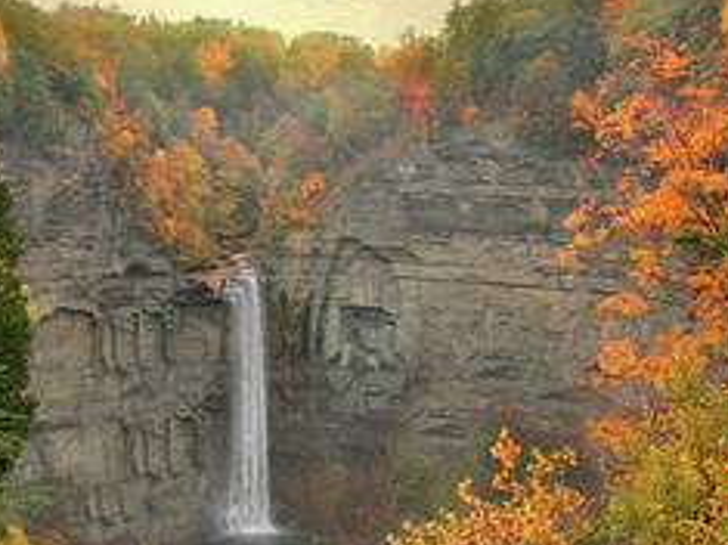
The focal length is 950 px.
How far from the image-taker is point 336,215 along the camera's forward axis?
37482 millimetres

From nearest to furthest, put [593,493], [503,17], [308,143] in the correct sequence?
[593,493], [503,17], [308,143]

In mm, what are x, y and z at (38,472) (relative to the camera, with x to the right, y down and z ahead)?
(-10977, 6721, 30720)

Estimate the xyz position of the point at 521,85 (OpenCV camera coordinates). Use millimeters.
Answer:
(5138, -6171, 33281)

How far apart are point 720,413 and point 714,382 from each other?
3747 mm

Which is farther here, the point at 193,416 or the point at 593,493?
the point at 193,416

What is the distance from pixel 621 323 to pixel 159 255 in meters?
16.9

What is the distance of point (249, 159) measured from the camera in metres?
43.3

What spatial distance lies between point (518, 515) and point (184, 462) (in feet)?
72.8

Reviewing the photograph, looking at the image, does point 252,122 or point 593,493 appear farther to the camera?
point 252,122

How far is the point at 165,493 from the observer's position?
36.0 m

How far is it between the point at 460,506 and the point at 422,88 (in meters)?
16.4

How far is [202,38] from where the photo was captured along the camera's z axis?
46919 millimetres

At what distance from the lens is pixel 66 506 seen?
105ft

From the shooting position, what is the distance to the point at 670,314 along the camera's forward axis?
91.7 ft

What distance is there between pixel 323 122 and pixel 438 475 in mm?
18340

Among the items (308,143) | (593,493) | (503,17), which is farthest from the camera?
(308,143)

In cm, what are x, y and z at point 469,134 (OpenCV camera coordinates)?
(357, -476, 3463)

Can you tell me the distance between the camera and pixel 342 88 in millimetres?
44910

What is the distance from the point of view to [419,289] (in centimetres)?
3571

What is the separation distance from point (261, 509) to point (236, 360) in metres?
6.17

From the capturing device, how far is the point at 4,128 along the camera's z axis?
100ft

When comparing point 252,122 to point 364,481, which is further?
point 252,122
